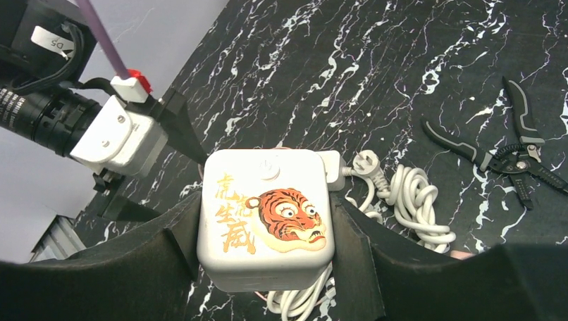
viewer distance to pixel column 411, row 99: 44.3 centimeters
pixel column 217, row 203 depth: 12.6 centimeters
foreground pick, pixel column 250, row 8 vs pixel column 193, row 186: Pixel column 193, row 186
